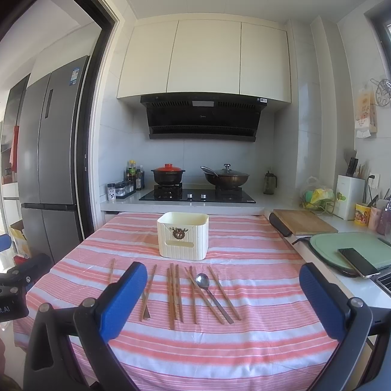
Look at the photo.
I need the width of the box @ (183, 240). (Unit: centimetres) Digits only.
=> 16.6
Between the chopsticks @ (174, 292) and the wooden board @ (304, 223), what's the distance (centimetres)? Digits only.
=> 60.7
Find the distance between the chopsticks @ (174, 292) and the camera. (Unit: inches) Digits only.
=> 16.6
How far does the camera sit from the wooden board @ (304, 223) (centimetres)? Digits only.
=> 76.2
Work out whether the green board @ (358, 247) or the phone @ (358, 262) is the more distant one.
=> green board
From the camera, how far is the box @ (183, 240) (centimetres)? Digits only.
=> 57.0
